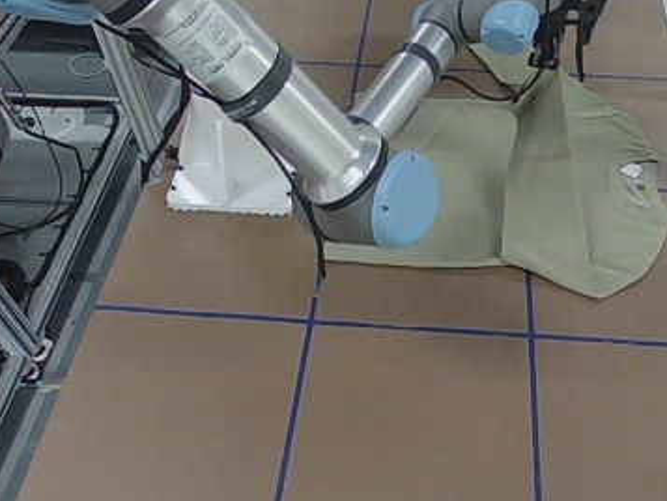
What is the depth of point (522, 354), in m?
1.22
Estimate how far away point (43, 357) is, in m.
2.19
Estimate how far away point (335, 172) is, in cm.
80.2
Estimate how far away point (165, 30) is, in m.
0.64
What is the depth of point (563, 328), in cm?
125.5
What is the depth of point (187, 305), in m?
1.28
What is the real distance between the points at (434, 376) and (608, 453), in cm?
31.2
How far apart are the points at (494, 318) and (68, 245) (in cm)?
173.5
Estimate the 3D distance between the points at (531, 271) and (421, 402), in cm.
35.4
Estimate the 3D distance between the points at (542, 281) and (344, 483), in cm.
54.3
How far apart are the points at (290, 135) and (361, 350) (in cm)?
52.9
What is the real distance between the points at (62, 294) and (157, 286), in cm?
118.7
